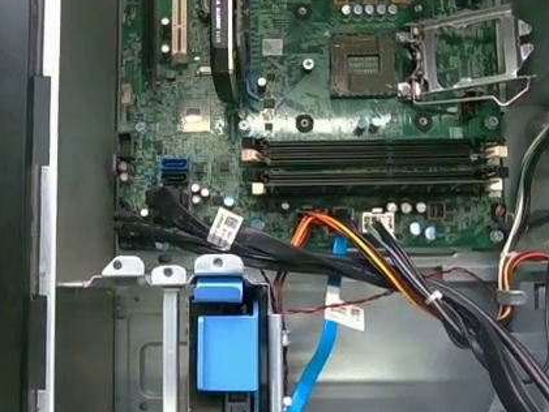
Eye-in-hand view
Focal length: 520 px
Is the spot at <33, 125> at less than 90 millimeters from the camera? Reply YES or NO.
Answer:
NO
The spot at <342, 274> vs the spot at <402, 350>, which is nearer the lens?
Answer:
the spot at <342, 274>
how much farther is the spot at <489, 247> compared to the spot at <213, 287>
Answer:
152 millimeters
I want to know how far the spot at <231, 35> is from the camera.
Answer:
272 millimeters
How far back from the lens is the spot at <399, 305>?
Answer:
339 millimeters
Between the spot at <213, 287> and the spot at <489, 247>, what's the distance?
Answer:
217 millimeters
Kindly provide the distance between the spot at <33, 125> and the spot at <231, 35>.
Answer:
129 millimeters
